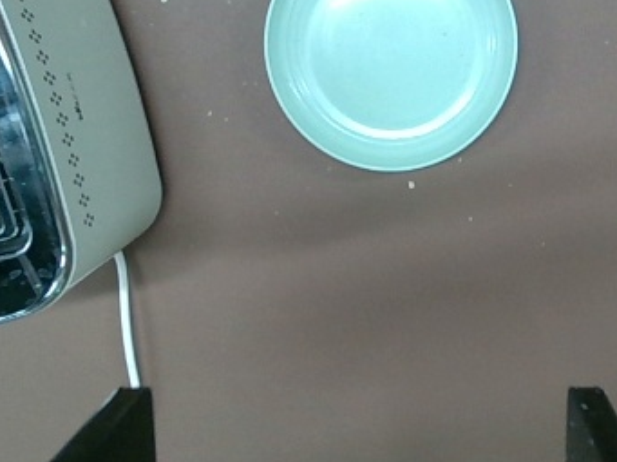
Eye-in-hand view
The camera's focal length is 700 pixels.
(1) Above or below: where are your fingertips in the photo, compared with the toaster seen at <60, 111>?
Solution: Below
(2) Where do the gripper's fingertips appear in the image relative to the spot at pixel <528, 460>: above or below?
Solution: Above
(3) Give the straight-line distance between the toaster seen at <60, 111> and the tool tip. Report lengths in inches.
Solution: Around 13.8 inches
